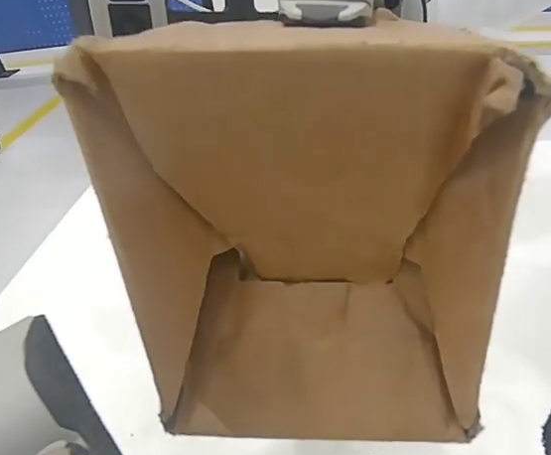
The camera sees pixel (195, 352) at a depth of 11.1 cm.
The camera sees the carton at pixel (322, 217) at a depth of 9.4 cm.
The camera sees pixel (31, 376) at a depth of 8.4 cm.
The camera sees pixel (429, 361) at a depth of 10.3 cm.
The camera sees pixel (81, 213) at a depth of 54.0 cm.
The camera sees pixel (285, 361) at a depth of 10.9 cm.
